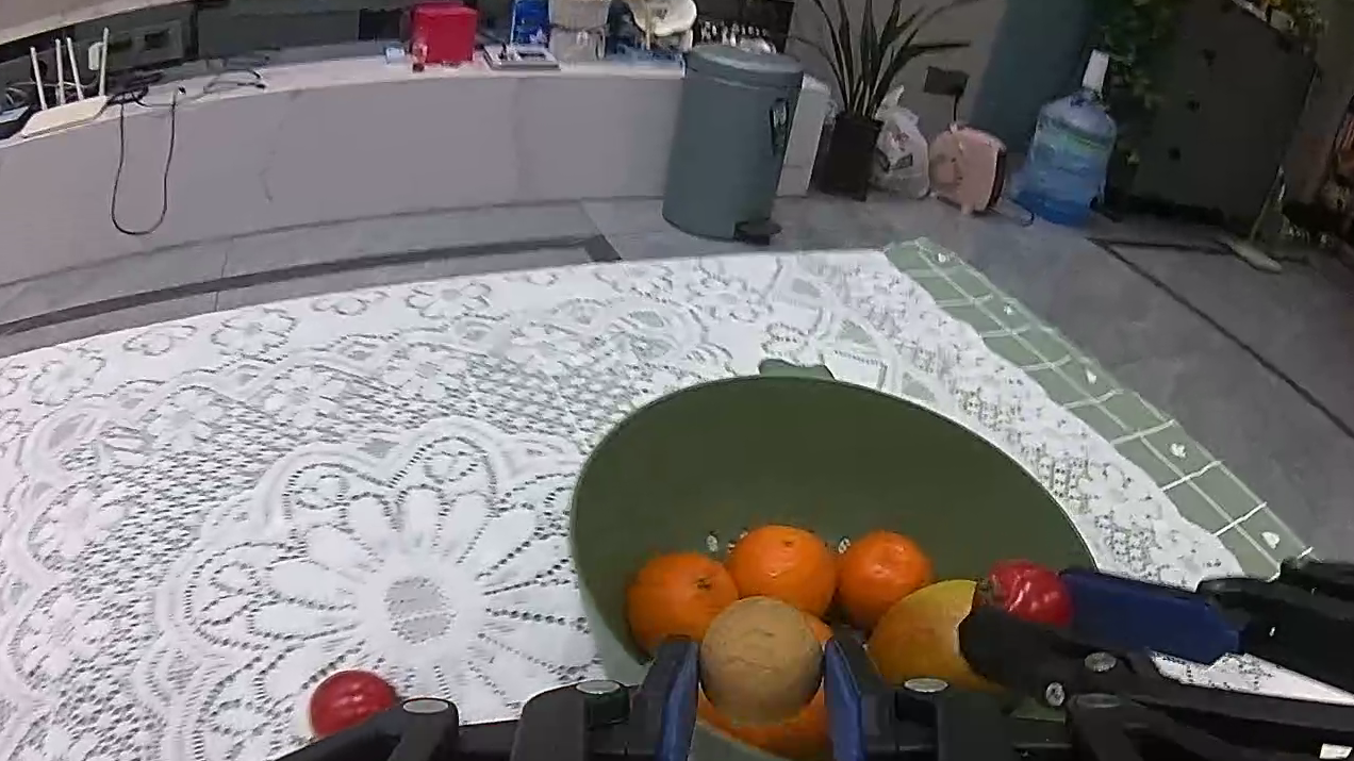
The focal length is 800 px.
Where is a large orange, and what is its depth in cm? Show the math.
Pixel: (786, 563)
Endpoints: (730, 551), (836, 579)
Size in pixels = √((836 - 730)² + (579 - 551)²) = 110 px
Actual size ≈ 4.6 cm
Distance = focal length · actual size / size in pixels = 800 · 4.6 / 110 = 33.5 cm
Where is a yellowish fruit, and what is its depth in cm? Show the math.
Pixel: (762, 655)
Endpoints: (761, 597), (761, 723)
Size in pixels = 723 - 597 = 126 px
Actual size ≈ 2.4 cm
Distance = focal length · actual size / size in pixels = 800 · 2.4 / 126 = 15.2 cm
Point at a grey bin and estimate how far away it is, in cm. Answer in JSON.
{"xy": [739, 97], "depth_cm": 150.2}
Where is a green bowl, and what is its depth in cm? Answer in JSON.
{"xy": [709, 462], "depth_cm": 34.3}
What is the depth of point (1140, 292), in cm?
208.1
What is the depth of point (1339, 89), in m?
3.287
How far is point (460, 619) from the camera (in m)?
0.308
